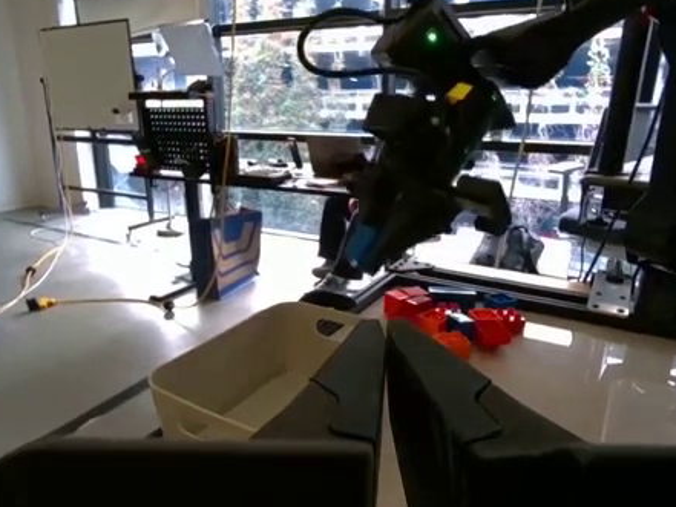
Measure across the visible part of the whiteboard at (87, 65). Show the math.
Physical span ≈ 75.6 cm
Edges: (83, 25), (94, 129)
Span in pixels = √((94 - 83)² + (129 - 25)²) = 105 px
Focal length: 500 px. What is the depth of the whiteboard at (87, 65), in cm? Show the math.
Distance from the camera = focal length · physical span / span in pixels = 500 · 75.6 / 105 = 360.0 cm
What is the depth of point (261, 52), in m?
3.771
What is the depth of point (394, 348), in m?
0.089
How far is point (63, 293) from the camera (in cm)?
306.4
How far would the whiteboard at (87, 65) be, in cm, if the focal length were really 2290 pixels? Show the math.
Distance from the camera = focal length · physical span / span in pixels = 2290 · 75.6 / 105 = 1648.8 cm
